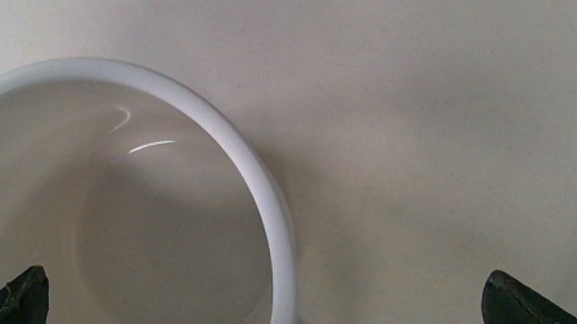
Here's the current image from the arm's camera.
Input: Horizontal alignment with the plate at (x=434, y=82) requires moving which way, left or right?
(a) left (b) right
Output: b
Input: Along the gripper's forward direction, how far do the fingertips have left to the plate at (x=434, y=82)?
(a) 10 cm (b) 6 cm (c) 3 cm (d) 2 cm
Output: a
